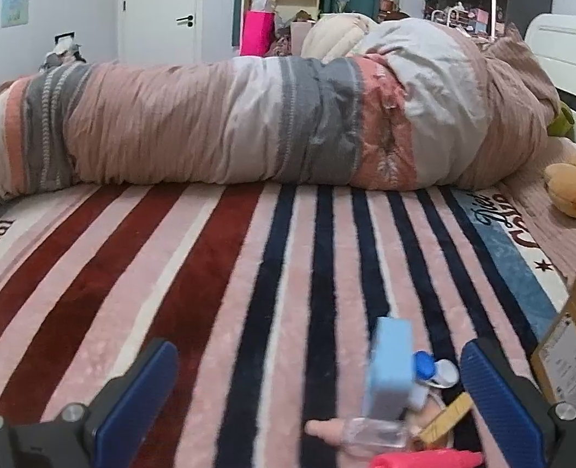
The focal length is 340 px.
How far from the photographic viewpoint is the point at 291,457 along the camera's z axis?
0.23m

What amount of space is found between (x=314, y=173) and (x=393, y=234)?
0.636 feet

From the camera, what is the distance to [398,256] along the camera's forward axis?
0.48 meters

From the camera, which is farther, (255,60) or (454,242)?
(255,60)

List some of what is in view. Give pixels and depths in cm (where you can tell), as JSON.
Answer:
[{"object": "light blue box", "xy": [390, 365], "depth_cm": 23.4}, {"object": "rolled striped duvet", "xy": [234, 130], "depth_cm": 56.1}, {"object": "clear small bottle", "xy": [365, 431]}, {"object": "gold bar", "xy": [447, 422], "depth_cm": 23.2}]

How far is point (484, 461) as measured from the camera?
0.21 metres

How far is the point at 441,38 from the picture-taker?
1.714ft

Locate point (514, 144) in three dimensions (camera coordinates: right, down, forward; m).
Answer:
(0.456, -0.188, 0.553)

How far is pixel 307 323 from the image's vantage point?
0.37 metres

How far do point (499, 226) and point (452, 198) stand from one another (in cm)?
12.6

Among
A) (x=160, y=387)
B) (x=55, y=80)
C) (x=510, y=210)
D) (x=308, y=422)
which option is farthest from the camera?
(x=510, y=210)

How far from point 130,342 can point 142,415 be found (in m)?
0.28

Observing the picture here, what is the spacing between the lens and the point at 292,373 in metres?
0.31

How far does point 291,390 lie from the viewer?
29.1 cm

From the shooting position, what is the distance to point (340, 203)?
61.2cm

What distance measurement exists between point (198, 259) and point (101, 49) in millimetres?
3146

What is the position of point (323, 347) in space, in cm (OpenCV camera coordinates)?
(3.6, 11.9, 33.6)

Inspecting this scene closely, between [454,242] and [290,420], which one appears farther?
[454,242]
